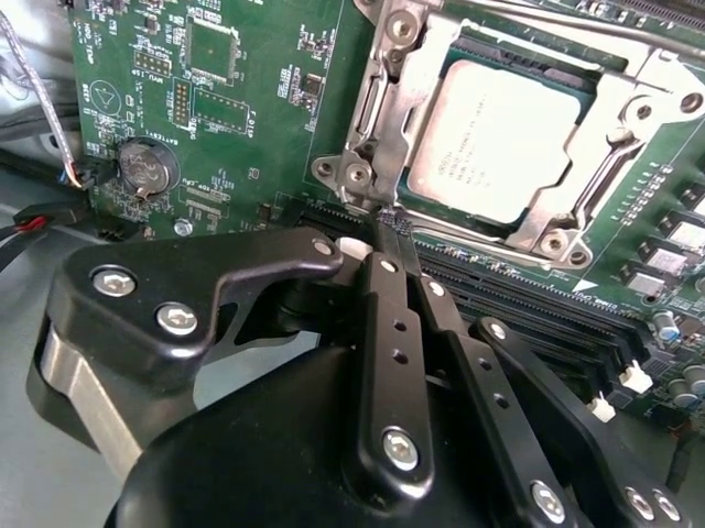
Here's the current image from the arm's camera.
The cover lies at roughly 0.140 m from the camera.
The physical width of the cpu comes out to 0.044 m.
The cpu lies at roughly 0.128 m from the camera.
